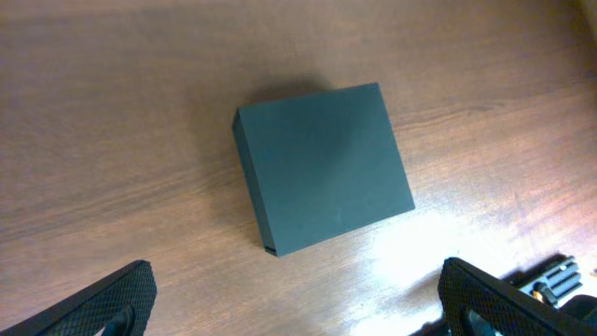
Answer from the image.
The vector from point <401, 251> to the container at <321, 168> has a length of 22.6 centimetres.
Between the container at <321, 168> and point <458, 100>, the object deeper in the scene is point <458, 100>.
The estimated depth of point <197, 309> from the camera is 39.1 centimetres.
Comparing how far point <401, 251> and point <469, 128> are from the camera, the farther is point <469, 128>.
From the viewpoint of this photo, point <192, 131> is 42.0 centimetres away.
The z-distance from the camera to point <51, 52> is 38.1 centimetres.
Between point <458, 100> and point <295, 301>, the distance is 47.0 centimetres.
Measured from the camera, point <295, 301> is 43.1 centimetres away.
